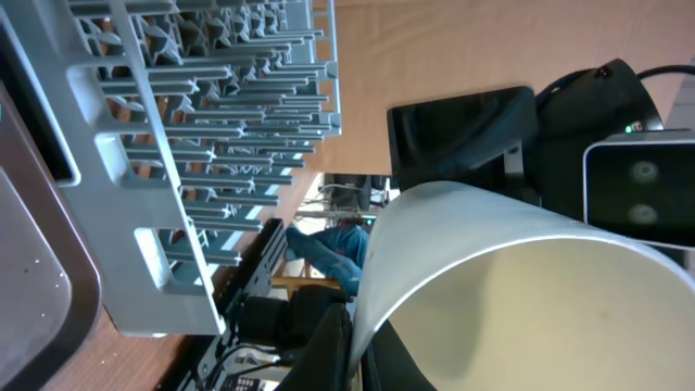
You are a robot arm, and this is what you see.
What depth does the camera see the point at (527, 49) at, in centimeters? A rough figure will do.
Maybe 74 centimeters.
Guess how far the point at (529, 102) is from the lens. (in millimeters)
The point at (529, 102) sits about 140 millimeters away.
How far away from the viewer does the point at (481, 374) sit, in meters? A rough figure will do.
0.13 meters, roughly.
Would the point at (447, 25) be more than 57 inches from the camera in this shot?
no
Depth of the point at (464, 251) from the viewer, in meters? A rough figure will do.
The camera is 0.07 meters from the point at (464, 251).
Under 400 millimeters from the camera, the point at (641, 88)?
yes
